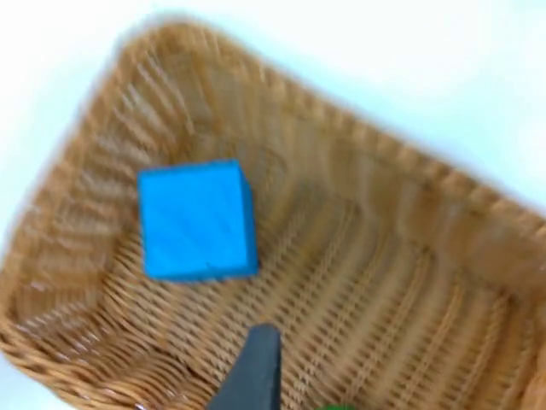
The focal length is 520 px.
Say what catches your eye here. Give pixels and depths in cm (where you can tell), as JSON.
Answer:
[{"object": "basket", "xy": [374, 256], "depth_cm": 30.0}, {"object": "blue cube", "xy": [197, 220], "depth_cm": 25.3}, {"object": "green ball", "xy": [340, 408]}]

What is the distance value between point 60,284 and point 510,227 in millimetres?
232

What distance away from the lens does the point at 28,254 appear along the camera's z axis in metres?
0.265

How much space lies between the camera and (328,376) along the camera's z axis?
29.1 centimetres

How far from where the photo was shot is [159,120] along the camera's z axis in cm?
29.7

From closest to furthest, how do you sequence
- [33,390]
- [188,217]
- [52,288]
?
[188,217] → [52,288] → [33,390]

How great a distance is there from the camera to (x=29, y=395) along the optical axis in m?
0.308

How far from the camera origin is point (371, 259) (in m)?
0.300

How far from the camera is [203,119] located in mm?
317

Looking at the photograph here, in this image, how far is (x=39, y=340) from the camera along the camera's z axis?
267 mm

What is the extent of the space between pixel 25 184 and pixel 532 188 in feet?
1.013

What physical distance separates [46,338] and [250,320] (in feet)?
0.354

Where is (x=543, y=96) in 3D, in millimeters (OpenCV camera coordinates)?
(163, -74, 317)

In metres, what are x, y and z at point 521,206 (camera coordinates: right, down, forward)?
(0.115, -0.006, 0.242)

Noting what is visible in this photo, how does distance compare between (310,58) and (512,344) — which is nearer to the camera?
(512,344)

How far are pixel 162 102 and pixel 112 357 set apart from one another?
143 millimetres

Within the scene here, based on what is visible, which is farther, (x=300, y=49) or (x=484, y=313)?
(x=300, y=49)

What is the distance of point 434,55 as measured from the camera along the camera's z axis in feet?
1.066
